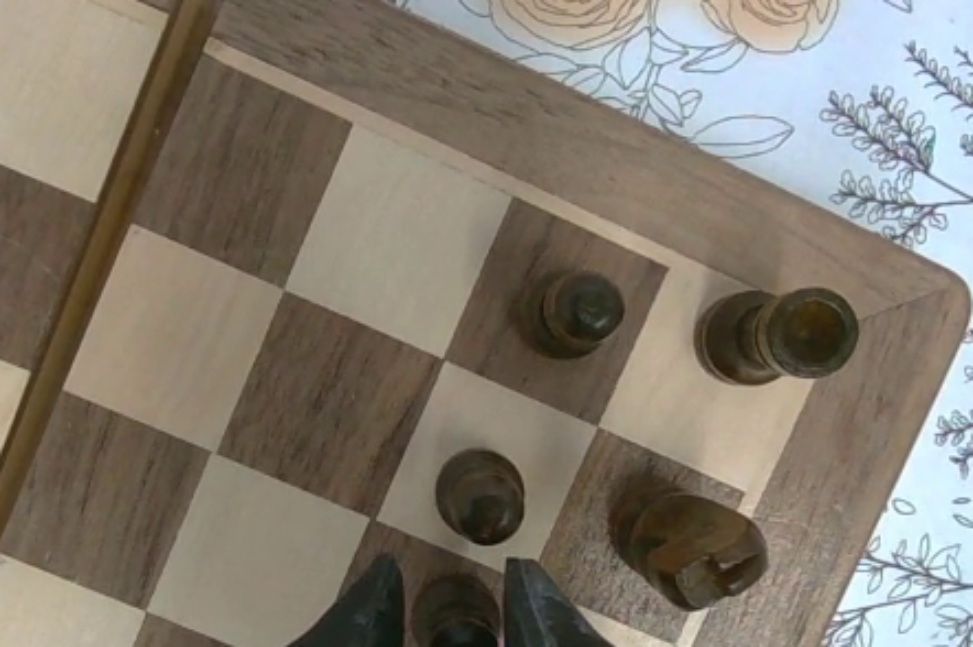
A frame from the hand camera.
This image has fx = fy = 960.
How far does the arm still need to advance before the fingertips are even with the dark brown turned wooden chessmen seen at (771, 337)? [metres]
0.022 m
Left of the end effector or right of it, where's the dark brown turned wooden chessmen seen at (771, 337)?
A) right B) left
A
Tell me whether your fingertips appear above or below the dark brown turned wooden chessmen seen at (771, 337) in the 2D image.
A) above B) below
B
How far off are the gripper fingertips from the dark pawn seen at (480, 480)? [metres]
0.016 m
